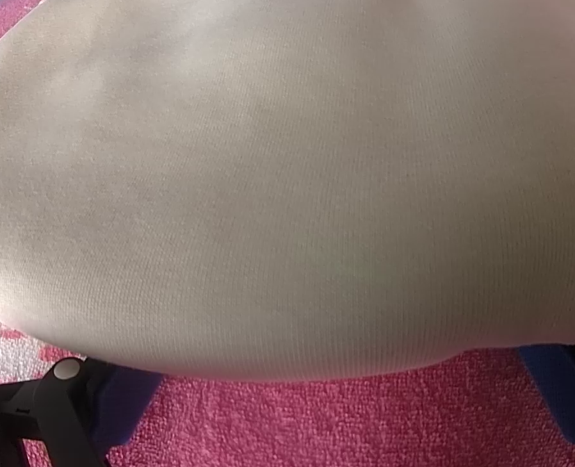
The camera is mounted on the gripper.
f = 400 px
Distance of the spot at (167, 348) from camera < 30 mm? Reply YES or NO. NO
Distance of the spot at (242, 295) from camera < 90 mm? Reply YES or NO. YES
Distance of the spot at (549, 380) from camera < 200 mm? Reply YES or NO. YES
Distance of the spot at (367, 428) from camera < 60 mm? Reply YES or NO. NO
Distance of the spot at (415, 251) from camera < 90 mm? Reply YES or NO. YES
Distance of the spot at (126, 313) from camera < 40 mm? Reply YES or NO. NO
